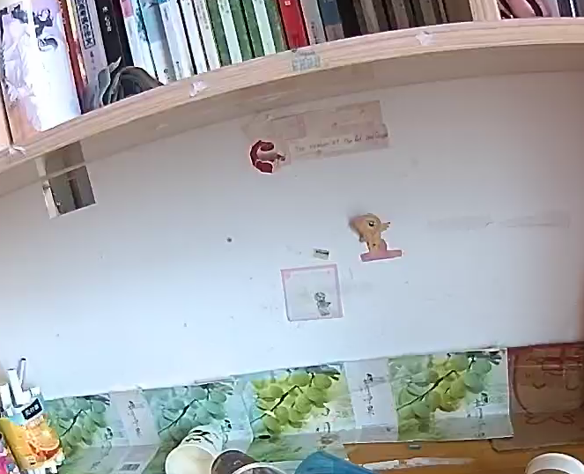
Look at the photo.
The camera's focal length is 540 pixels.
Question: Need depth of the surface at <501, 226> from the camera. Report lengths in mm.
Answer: Roughly 629 millimetres.

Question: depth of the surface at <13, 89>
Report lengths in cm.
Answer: Roughly 41.0 centimetres.

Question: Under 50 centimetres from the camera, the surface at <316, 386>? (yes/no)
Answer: No.

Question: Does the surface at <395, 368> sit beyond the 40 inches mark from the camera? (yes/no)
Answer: No.

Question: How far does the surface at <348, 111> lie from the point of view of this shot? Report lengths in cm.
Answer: Roughly 63.9 centimetres.

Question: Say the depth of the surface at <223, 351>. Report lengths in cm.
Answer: Roughly 73.8 centimetres.

